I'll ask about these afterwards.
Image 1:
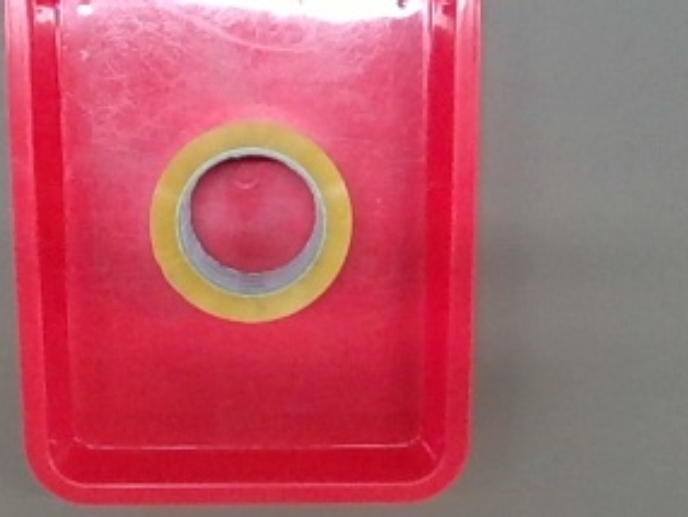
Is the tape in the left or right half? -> Left.
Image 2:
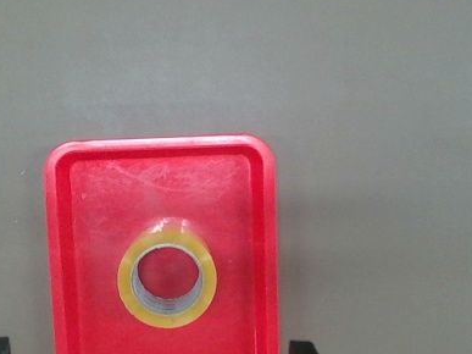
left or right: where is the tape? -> Left.
